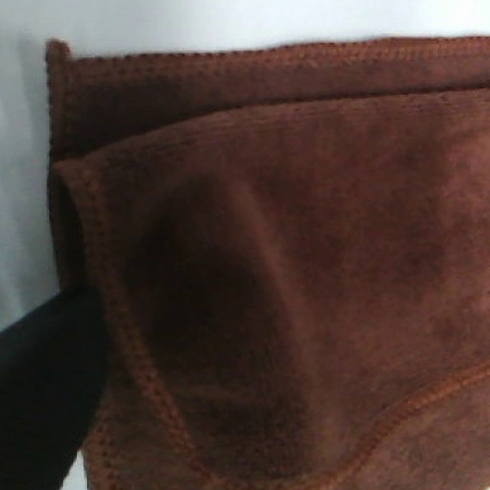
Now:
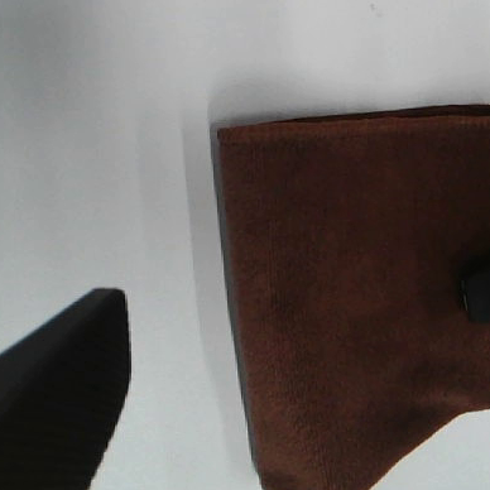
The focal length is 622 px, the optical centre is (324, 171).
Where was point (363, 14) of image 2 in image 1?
out of view
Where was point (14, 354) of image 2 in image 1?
on the gripper
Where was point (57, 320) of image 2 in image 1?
on the gripper
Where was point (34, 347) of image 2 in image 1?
on the gripper
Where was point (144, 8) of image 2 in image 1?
out of view
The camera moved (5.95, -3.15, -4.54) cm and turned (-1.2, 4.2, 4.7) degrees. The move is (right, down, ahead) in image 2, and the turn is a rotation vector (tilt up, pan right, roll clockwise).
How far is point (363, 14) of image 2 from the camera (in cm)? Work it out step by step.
Match in image 1: out of view, so can't triangulate
Depth ≈ 25.8 cm
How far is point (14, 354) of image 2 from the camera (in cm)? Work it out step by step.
Match in image 1: it moves with the camera, so can't triangulate
Depth ≈ 9.0 cm
